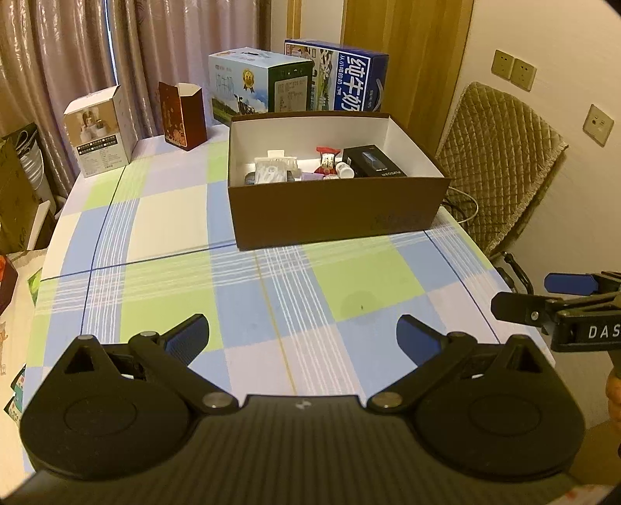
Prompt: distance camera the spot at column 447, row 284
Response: 41.1 cm.

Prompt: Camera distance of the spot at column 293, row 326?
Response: 36.0 cm.

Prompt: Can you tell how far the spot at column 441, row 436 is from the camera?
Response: 4.4 cm.

